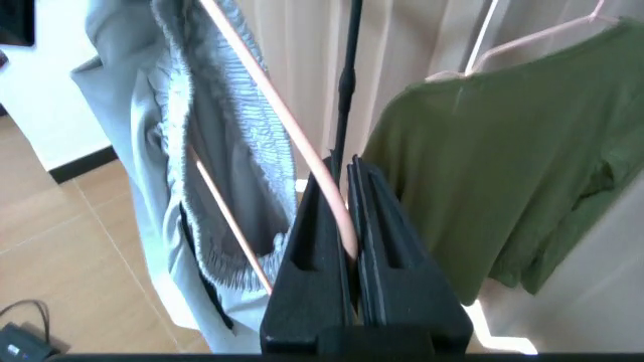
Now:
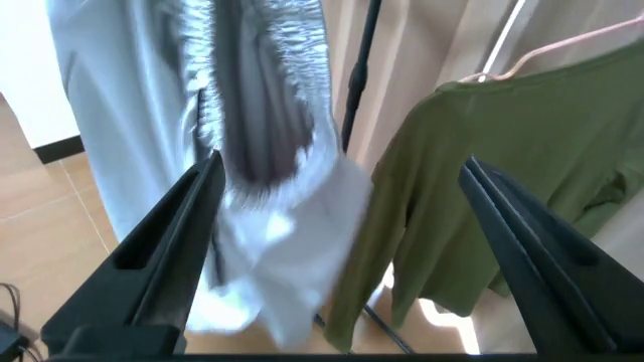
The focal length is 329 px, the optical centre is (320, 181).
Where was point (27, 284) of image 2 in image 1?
[54, 298]
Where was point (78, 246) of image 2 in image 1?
[98, 261]
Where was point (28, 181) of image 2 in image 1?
[46, 202]
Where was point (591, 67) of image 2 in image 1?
[560, 59]
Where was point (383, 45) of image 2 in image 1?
[371, 46]
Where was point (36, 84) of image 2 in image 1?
[45, 109]
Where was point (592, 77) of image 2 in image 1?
[562, 68]
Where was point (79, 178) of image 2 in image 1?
[94, 194]
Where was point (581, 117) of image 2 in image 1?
[557, 105]
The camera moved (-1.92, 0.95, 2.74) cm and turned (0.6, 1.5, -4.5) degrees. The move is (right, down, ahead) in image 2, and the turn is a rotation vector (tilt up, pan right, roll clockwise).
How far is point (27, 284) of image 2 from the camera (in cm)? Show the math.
Same point in image 1: (54, 298)
Lens distortion: small
With the camera's turn undone = (54, 298) rotated by (-0.6, -1.5, 4.5) degrees = (30, 282)
Disparity in x = 30 - 27 = 3 px, too small to triangulate
Estimated depth: about 107.9 cm
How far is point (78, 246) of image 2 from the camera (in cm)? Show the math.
Same point in image 1: (98, 261)
Lens distortion: small
With the camera's turn undone = (98, 261) rotated by (-0.6, -1.5, 4.5) degrees = (79, 248)
Disparity in y = 248 - 246 = 2 px, too small to triangulate
Estimated depth: about 118.0 cm
